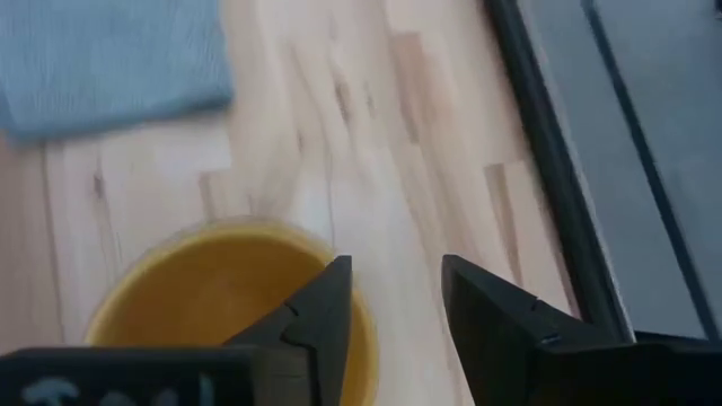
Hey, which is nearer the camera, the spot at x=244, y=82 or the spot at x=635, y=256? The spot at x=244, y=82.
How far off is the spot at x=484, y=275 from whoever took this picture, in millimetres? 89 millimeters, roughly.
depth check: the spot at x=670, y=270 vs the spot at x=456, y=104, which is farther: The spot at x=670, y=270 is deeper.
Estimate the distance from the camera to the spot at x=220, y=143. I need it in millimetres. About 228 millimeters.
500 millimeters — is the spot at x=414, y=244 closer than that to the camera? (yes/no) yes
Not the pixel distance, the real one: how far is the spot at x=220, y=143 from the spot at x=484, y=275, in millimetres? About 191 millimeters apart.
